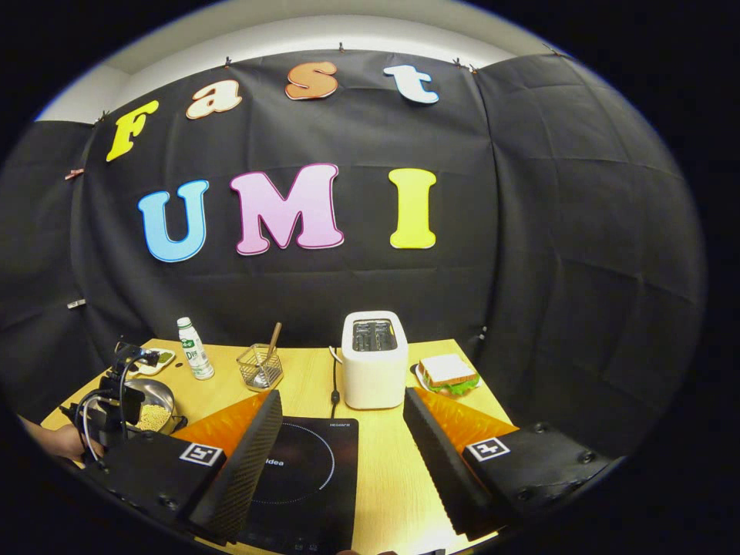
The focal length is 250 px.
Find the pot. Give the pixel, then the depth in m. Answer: (153,397), 0.348m
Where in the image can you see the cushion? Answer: I don't see the cushion anywhere in the frame.
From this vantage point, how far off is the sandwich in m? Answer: 0.494m
